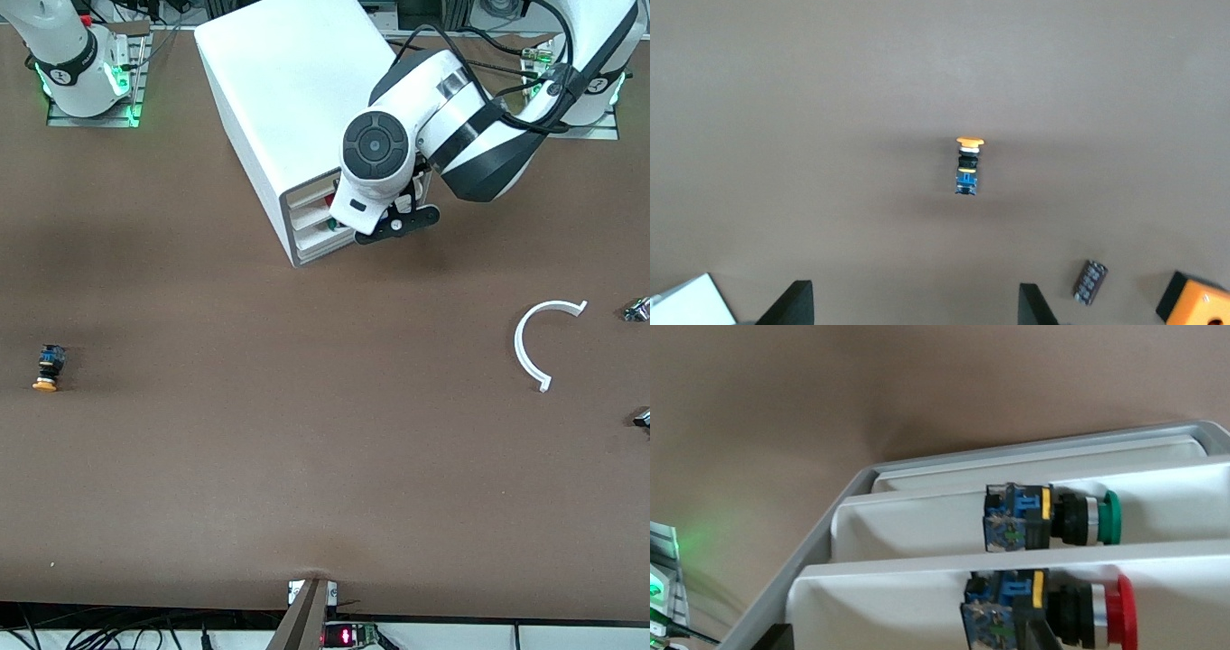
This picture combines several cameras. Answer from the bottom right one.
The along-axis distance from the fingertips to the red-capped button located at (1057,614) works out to 1 cm.
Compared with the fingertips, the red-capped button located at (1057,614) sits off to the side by 6 cm to the right.
